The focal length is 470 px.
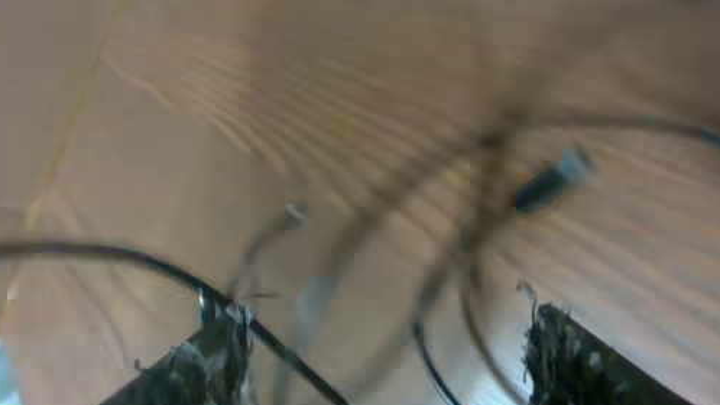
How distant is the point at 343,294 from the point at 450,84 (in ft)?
0.49

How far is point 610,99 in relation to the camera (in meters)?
0.22

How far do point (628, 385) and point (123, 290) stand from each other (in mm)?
532

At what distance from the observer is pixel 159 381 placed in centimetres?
7.0

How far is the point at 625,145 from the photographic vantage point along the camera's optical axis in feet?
0.70

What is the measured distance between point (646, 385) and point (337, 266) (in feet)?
0.85

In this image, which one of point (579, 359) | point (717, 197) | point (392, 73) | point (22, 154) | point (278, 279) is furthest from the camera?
point (22, 154)

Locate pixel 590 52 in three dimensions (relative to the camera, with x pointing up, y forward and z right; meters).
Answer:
(0.075, 0.230, 0.116)

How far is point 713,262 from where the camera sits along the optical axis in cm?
18.5

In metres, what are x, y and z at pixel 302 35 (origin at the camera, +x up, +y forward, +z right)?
(0.137, 0.382, -0.047)

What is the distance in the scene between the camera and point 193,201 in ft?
1.46

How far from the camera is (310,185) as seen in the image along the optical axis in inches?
13.61

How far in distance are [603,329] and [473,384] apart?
7.1cm

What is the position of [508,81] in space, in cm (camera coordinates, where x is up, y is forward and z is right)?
(6.7, 25.7, 8.3)

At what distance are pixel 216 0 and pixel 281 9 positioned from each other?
0.393 feet

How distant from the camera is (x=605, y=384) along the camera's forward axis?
0.07 meters

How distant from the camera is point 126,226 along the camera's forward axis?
1.727 feet

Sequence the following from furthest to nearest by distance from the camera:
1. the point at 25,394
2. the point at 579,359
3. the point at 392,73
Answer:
the point at 25,394 > the point at 392,73 > the point at 579,359

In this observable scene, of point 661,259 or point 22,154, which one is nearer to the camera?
point 661,259

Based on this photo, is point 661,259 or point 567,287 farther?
point 567,287

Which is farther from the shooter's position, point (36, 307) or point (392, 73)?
point (36, 307)

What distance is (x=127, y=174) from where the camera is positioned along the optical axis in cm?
54.7

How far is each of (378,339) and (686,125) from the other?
0.20 meters
